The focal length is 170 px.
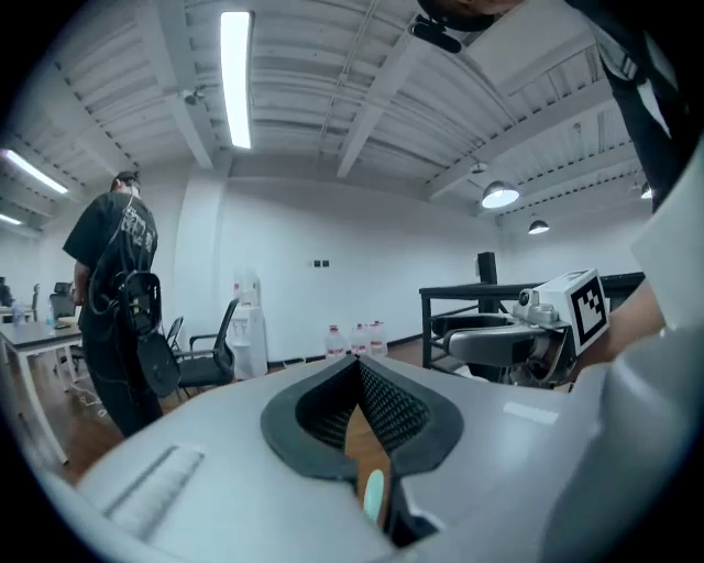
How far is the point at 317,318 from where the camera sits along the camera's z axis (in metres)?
2.104

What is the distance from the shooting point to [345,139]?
1.704 metres

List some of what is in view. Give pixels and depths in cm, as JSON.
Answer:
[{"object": "dispenser", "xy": [249, 318], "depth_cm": 152.4}]

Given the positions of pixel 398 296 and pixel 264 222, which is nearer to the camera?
pixel 264 222

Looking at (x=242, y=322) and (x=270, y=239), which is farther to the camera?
(x=270, y=239)

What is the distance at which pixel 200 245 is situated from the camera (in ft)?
4.774

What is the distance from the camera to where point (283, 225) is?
1.984 meters

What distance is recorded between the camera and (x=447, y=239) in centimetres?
293.8

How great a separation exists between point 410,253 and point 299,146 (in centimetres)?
229.0

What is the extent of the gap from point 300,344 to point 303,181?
7.218ft

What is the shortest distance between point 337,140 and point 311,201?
2.905 feet

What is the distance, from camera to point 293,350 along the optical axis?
1973 millimetres

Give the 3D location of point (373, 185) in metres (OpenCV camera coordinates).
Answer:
(0.333, -1.503, 2.405)

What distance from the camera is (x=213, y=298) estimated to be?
153.0cm

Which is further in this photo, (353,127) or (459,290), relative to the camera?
(353,127)

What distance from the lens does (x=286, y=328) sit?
6.430 feet

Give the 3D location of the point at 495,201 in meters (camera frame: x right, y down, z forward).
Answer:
(1.833, -1.005, 1.615)

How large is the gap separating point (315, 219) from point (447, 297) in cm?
185.8
